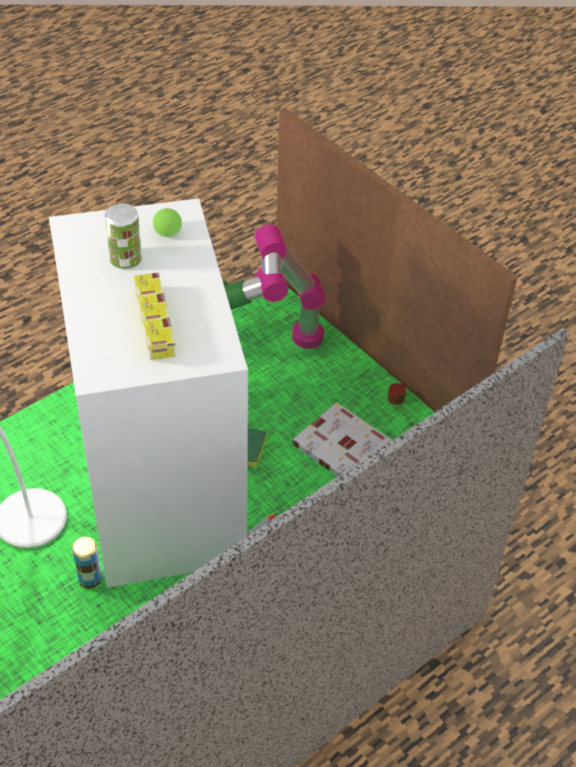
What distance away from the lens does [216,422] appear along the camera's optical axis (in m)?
2.26

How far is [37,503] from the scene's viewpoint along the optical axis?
272.4 cm

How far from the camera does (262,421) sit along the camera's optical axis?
9.634ft

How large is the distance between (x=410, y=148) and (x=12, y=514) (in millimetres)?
2671

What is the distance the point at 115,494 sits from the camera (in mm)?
2356

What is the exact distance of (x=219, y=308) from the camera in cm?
227.7

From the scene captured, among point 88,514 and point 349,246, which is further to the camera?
point 349,246

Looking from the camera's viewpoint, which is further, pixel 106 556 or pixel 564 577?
pixel 564 577

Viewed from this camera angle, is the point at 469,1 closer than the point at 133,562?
No

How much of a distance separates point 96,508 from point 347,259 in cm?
100.5

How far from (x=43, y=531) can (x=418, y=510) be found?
2.837 ft

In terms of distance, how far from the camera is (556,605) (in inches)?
130.87

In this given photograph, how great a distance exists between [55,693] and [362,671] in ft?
3.73

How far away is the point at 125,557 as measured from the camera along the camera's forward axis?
8.293 ft

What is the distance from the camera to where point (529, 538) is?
3.48 m

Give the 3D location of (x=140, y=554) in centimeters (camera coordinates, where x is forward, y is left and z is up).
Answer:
(253.3, 32.2, -37.4)

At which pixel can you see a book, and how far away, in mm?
[339,440], 2877 mm

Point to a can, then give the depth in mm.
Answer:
(123, 236), 2274 mm

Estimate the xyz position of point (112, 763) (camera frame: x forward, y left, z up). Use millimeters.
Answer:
(2231, 337, -732)
